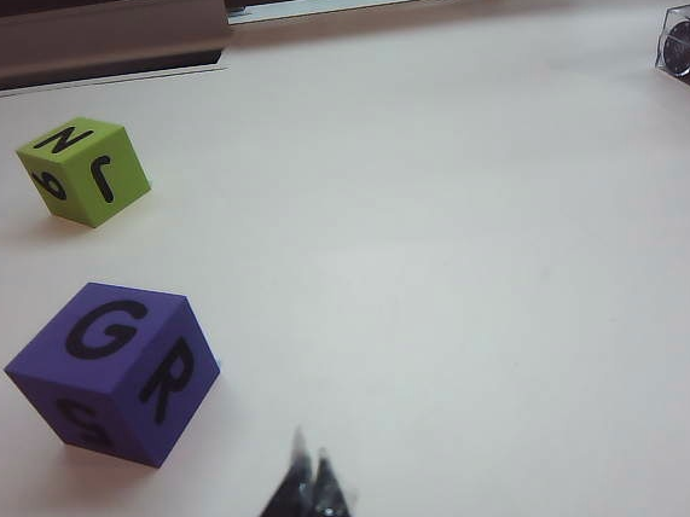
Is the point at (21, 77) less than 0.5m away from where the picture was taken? no
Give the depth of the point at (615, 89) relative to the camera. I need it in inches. About 16.8in.
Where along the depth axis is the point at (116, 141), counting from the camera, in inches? Roughly 14.8in.
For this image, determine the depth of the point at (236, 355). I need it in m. 0.271m from the camera.
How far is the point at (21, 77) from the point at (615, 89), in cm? Best guess: 64.4cm.
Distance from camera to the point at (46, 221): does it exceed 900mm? no
